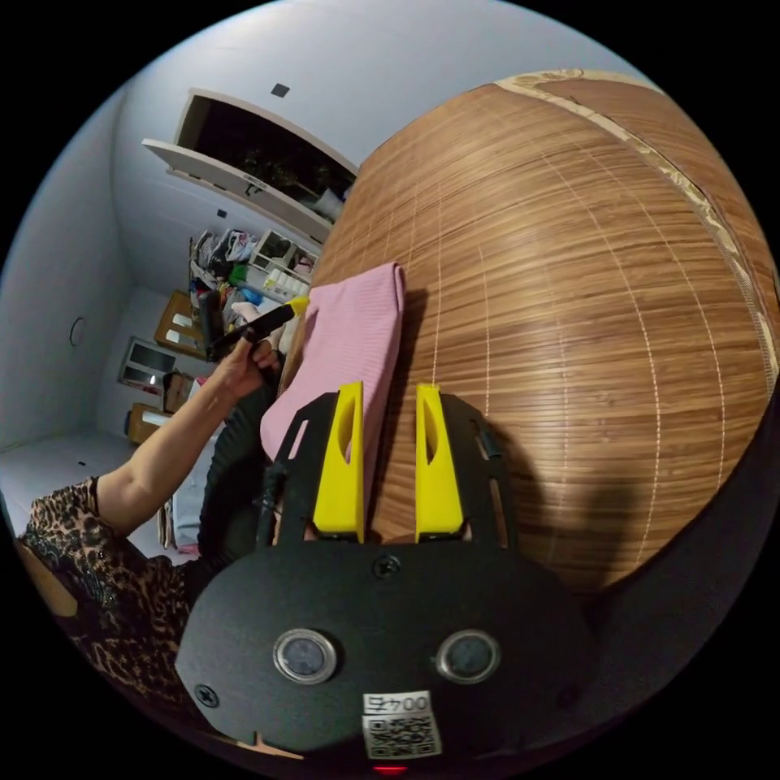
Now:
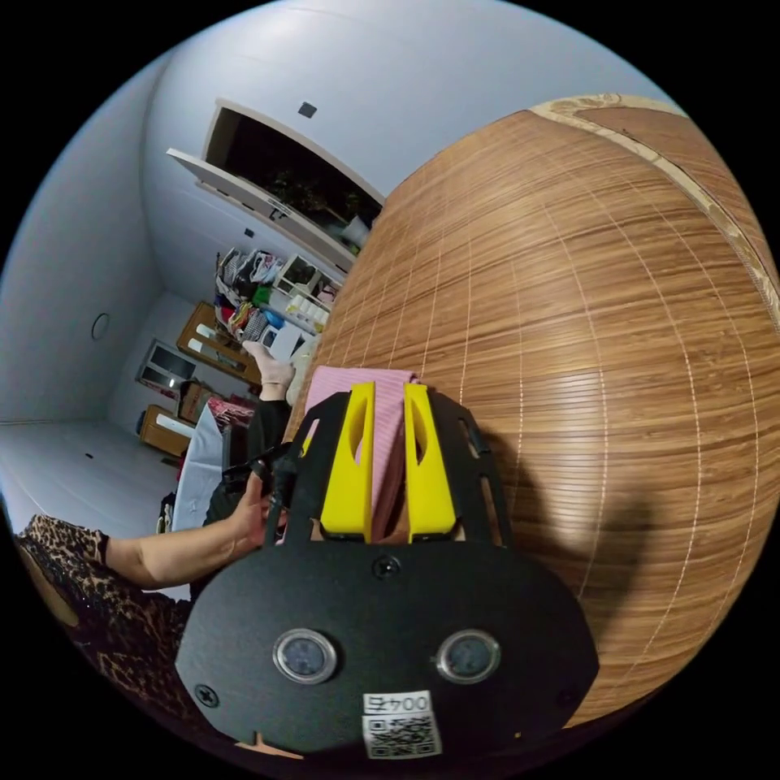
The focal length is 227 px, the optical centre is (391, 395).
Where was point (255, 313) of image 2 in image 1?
[233, 292]
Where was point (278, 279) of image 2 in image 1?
[253, 255]
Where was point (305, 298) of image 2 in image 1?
[282, 271]
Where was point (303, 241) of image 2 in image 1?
[276, 215]
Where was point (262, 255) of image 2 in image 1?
[236, 234]
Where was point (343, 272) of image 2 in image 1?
[318, 243]
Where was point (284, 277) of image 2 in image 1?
[260, 253]
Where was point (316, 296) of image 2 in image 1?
[293, 269]
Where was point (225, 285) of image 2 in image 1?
[200, 268]
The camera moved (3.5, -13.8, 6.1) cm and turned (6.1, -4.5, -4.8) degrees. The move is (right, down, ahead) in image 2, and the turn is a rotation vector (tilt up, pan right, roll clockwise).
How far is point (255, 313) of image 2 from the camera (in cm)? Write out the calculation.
Match in image 1: (233, 292)
Lens distortion: too large to triangulate
Estimated depth ≈ 227.5 cm
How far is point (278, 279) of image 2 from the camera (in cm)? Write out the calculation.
Match in image 1: (253, 255)
Lens distortion: too large to triangulate
Estimated depth ≈ 214.7 cm
